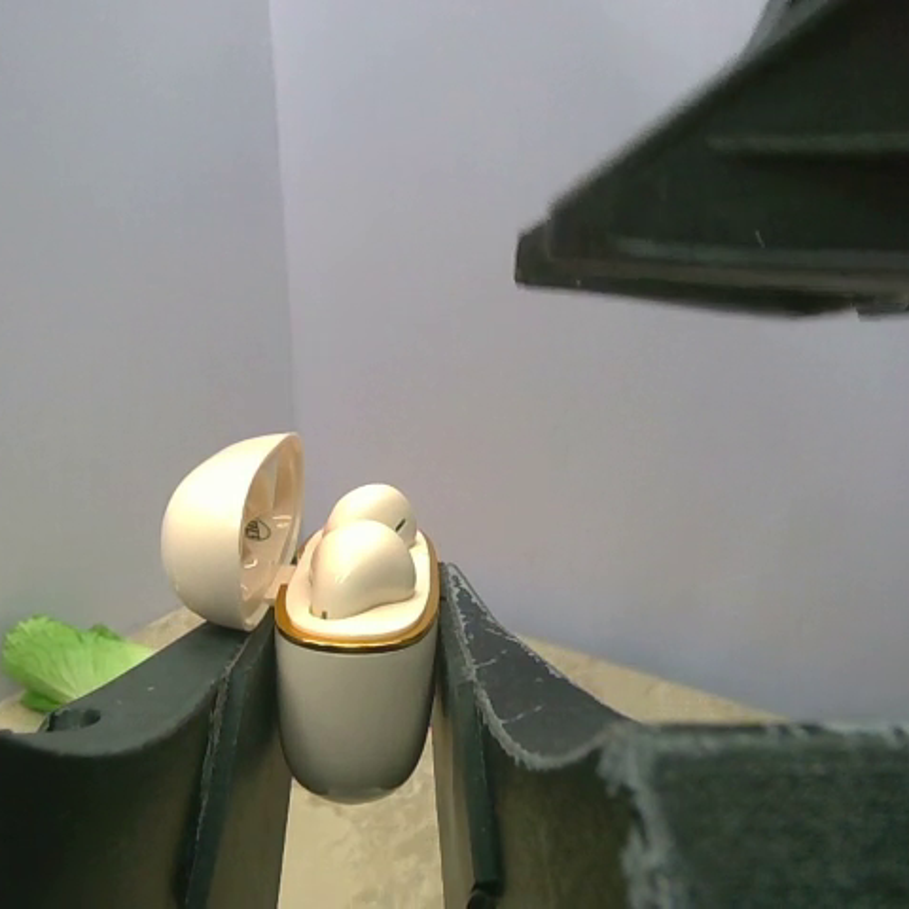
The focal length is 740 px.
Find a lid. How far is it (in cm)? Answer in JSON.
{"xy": [230, 531], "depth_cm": 9.8}
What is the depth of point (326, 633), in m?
0.103
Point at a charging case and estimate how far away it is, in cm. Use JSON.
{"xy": [355, 677], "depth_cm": 10.3}
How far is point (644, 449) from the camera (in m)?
0.711
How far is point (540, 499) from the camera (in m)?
0.790
